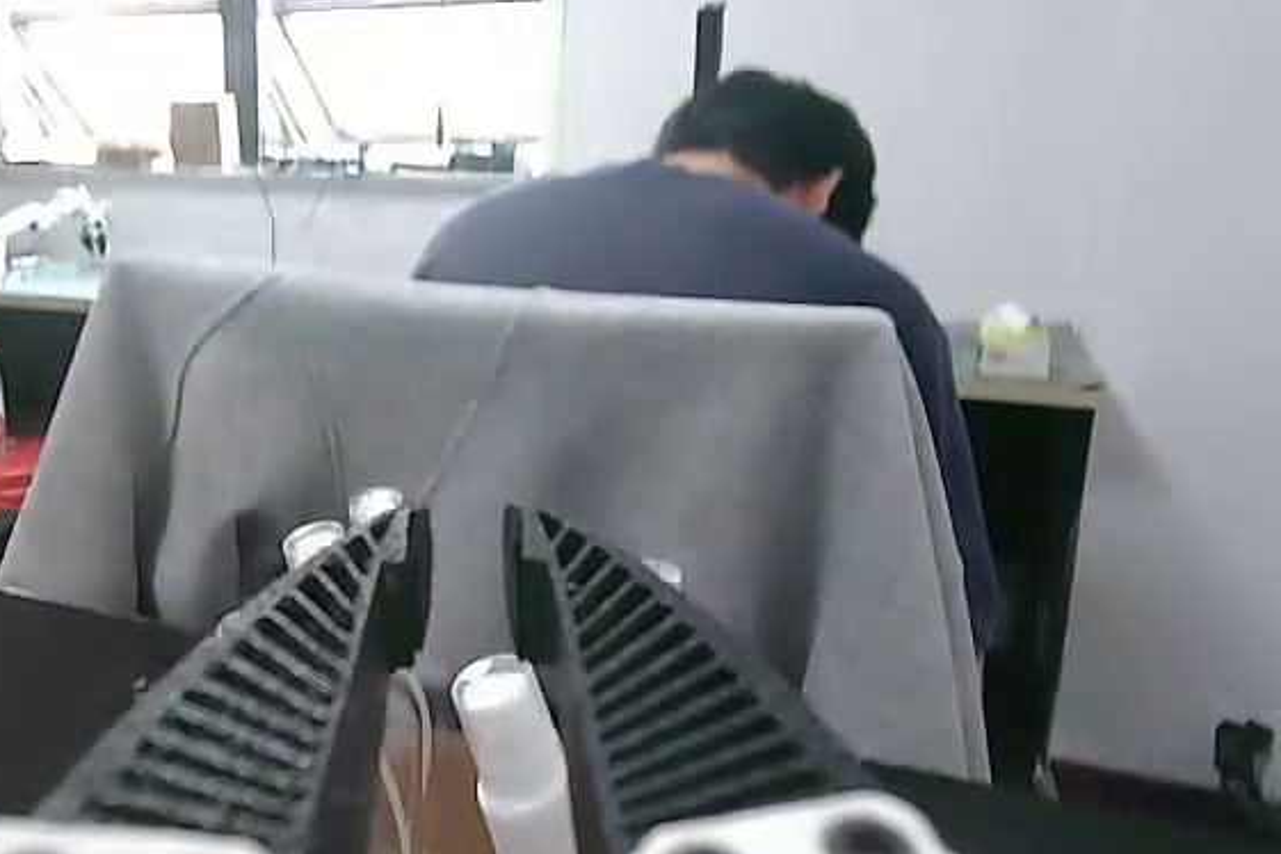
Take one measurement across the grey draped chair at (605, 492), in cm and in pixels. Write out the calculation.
Actual size ≈ 49.4 cm
Endpoints: (63, 402), (957, 551)
Size in pixels = sqrt((957 - 63)^2 + (551 - 402)^2) = 906 px
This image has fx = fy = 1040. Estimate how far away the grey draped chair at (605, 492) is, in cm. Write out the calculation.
Depth = focal length * actual size / size in pixels = 1040 * 49.4 / 906 = 56.7 cm
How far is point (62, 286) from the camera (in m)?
1.914
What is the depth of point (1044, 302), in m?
1.645
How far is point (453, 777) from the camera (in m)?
0.370
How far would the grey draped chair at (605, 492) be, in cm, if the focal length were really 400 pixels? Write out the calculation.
Depth = focal length * actual size / size in pixels = 400 * 49.4 / 906 = 21.8 cm
